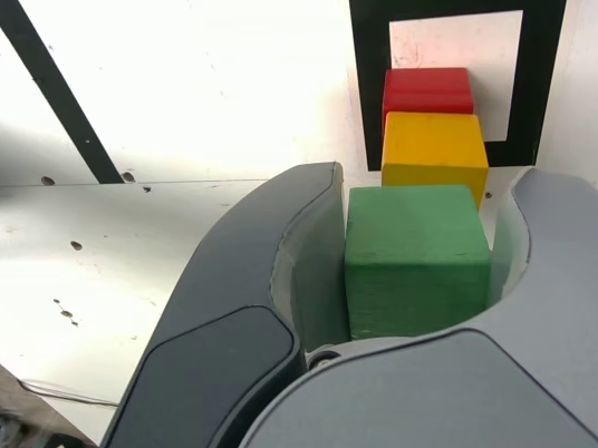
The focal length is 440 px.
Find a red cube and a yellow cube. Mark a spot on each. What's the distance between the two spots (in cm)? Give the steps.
Red cube: at (413, 89), depth ≈ 20.4 cm
Yellow cube: at (432, 149), depth ≈ 17.0 cm
Gap across the image ≈ 3.3 cm
Depth gap = 20.4 − 17.0 = 3.4 cm
Straight-line distance = √(gap across the image² + depth gap²) = √(3.3² + 3.4²) = 4.7 cm
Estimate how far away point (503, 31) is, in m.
0.205
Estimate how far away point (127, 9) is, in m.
0.219
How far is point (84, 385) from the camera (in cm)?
53.6
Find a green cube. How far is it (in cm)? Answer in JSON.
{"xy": [415, 300], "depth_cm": 11.7}
